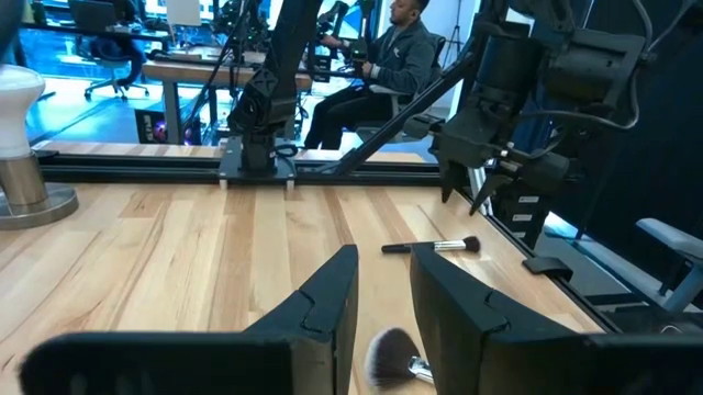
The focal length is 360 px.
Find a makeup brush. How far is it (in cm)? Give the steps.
Location: (393, 365)
Edge pixels: (366, 361), (418, 355)
Apparent span = sqrt((418 - 366)^2 + (361 - 355)^2) = 52 px
True span: about 4.7 cm
Depth = focal length * true span / apparent span = 360 * 4.7 / 52 = 32.5 cm
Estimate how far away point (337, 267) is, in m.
0.088
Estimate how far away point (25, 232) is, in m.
0.426
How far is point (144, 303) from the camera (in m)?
0.344
